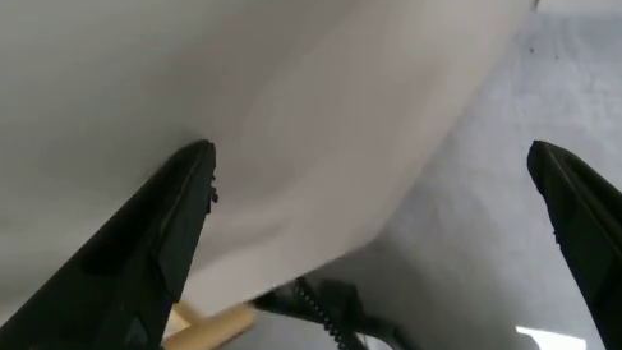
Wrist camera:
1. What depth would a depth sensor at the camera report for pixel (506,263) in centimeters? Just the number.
67.5
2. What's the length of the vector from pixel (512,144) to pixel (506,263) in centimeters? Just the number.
19.7
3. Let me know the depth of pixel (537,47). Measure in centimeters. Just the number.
67.2
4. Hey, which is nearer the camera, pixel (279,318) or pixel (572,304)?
pixel (279,318)
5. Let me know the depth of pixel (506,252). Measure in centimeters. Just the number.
67.5
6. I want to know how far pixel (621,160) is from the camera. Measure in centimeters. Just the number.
62.4
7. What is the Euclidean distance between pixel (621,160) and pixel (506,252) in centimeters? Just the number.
22.8
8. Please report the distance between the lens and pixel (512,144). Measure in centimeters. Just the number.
68.1
